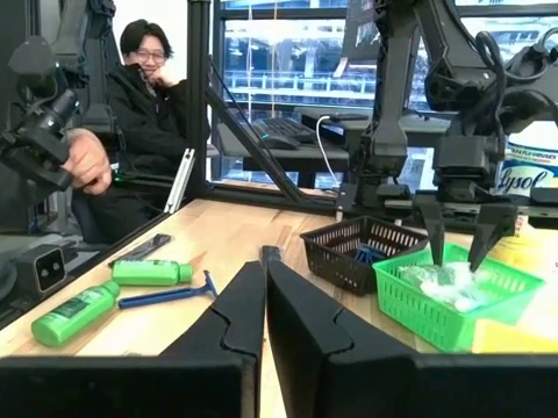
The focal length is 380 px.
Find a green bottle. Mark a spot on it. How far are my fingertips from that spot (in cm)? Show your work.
Where the fingertips would meet: at (269, 274), depth ≈ 10.9 cm
Green bottle: at (66, 319), depth ≈ 36.2 cm
Forward = object depth − fingertip depth = 36.2 − 10.9 = 25.3 cm
Right of the fingertips ≈ -17.0 cm
Down from the fingertips ≈ 8.7 cm
Distance = √(forward² + right² + down²) = √(25.3² + (-17.0)² + 8.7²) = 31.7 cm
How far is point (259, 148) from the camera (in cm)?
78.2
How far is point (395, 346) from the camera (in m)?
0.061
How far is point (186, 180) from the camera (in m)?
0.787
